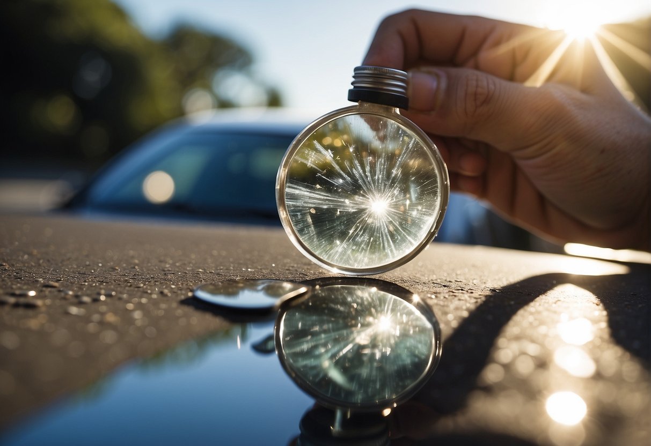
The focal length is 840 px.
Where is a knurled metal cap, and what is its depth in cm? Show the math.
Pixel: (379, 86)
Endpoints: (352, 81), (406, 91)
Apparent span = sqrt((406 - 352)^2 + (91 - 81)^2) = 55 px
Actual span: about 2.0 cm
Depth = focal length * actual span / apparent span = 840 * 2.0 / 55 = 30.5 cm
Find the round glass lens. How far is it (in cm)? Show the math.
Pixel: (363, 194)
Endpoints: (282, 196), (446, 186)
Apparent span = sqrt((446 - 282)^2 + (196 - 186)^2) = 164 px
Actual span: about 6.0 cm
Depth = focal length * actual span / apparent span = 840 * 6.0 / 164 = 30.7 cm
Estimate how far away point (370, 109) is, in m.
0.306
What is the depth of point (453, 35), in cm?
44.4
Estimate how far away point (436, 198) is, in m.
0.307
